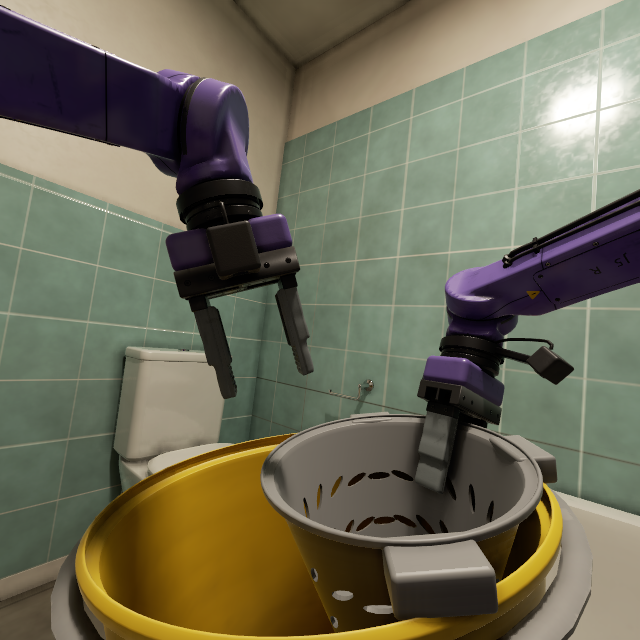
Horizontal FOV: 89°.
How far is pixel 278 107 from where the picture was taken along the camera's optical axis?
1789 millimetres

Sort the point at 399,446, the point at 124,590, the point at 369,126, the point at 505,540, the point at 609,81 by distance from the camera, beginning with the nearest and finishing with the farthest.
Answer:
the point at 505,540
the point at 124,590
the point at 399,446
the point at 609,81
the point at 369,126

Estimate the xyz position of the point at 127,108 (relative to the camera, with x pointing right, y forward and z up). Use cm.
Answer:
(-12.1, 20.3, 13.3)

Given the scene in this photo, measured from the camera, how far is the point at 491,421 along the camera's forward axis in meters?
0.357

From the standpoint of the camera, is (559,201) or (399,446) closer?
(399,446)

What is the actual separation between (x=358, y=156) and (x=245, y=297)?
34.15 inches

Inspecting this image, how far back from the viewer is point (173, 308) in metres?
1.357

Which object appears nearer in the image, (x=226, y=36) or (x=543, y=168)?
(x=543, y=168)

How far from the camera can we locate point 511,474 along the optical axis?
26.3cm

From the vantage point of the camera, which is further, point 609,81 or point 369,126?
point 369,126

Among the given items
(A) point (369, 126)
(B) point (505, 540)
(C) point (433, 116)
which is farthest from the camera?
(A) point (369, 126)

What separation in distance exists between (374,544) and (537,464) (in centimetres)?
14.9

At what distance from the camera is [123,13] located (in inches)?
46.40

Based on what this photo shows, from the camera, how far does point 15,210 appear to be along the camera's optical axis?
0.967 m

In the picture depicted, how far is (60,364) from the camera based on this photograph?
1066 mm

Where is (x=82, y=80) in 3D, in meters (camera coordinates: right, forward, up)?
(-0.134, 0.182, 0.135)

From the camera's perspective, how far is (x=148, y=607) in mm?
296

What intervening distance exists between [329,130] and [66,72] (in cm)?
168.7

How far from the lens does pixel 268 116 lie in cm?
173.5

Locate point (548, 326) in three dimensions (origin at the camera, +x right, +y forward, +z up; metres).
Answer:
(0.687, 0.969, -0.020)

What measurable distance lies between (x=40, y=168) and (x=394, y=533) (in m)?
1.368

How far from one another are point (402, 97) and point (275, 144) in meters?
0.718

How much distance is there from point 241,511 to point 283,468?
0.137 meters
